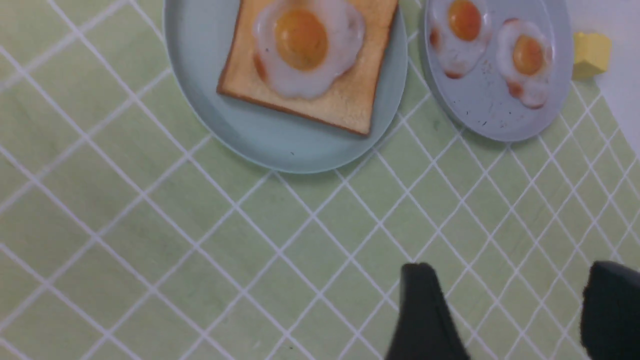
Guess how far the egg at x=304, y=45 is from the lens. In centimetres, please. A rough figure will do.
31 cm.
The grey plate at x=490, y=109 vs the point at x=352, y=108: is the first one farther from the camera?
Yep.
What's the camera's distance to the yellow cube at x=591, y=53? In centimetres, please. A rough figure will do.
47 cm.
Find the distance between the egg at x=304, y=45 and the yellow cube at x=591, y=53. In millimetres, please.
330 mm.
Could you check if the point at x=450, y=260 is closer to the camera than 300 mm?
Nope.
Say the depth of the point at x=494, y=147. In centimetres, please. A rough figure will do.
45 cm.
